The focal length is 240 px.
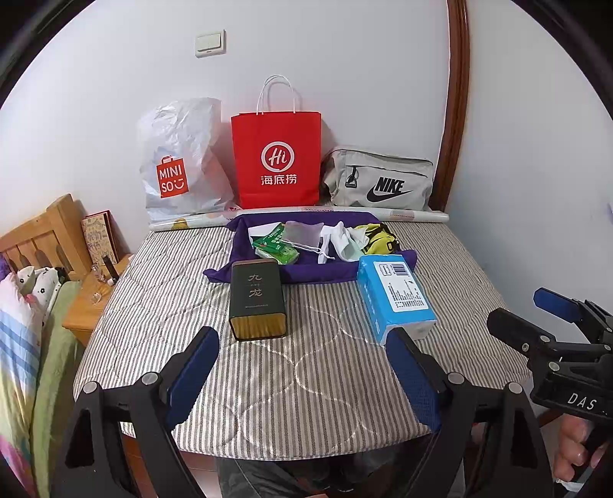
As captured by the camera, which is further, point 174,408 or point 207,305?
point 207,305

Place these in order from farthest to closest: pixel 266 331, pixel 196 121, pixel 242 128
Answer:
1. pixel 242 128
2. pixel 196 121
3. pixel 266 331

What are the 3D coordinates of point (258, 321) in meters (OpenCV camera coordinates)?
(-0.062, 0.078, 0.317)

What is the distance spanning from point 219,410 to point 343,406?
0.164 metres

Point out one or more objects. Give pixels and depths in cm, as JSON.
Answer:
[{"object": "yellow cloth", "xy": [377, 238], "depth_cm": 47.7}, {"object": "blue tissue pack", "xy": [394, 295], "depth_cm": 34.2}, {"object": "dark green tin box", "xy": [257, 299], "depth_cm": 32.6}, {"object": "purple fabric tray", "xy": [314, 272], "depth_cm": 42.6}, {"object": "striped quilted mattress", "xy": [306, 383], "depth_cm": 29.4}]

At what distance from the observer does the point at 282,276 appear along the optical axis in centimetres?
42.2

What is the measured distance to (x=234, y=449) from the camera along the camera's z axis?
0.215m

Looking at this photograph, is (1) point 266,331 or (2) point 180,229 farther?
(2) point 180,229

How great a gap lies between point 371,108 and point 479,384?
768 mm

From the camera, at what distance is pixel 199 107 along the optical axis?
436 mm

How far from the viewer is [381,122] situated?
626 mm

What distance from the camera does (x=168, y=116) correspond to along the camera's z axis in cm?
41.9

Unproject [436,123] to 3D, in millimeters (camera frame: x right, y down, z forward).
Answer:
(477, -511, 625)

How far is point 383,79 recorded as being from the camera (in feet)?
1.734

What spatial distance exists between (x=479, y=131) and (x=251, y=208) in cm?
79.3

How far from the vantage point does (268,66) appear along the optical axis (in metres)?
0.479

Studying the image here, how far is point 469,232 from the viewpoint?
0.669m

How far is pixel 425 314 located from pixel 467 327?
14.5 centimetres
